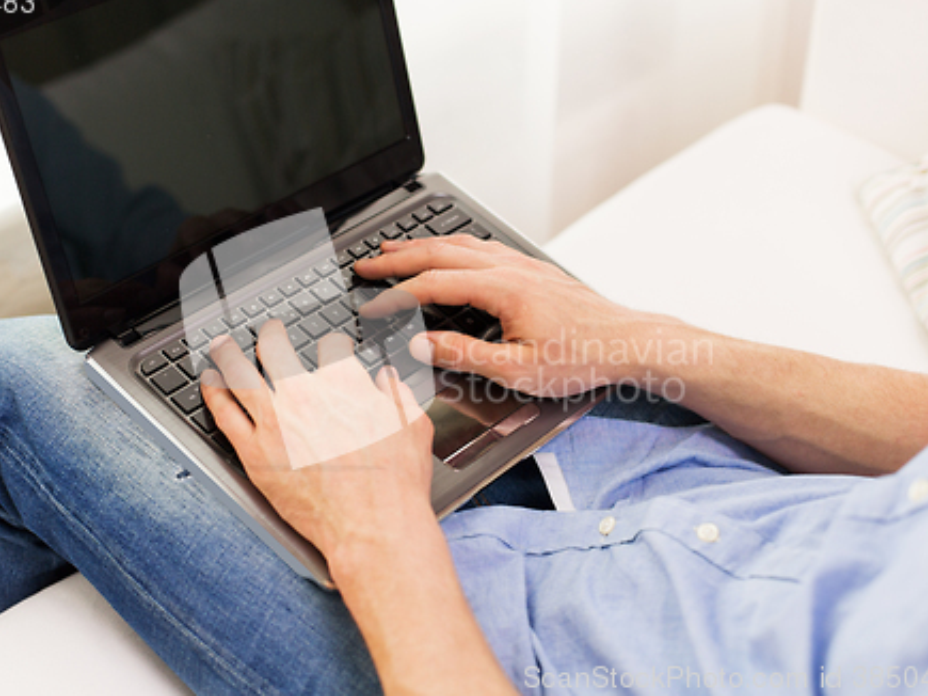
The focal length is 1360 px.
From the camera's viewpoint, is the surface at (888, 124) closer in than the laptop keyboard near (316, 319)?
No.
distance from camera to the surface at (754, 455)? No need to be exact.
It's roughly 94cm from the lens.
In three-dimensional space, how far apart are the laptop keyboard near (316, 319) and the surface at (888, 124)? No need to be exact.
roughly 69cm
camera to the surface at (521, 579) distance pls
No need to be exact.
Maybe 84cm.
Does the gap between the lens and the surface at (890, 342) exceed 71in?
No.
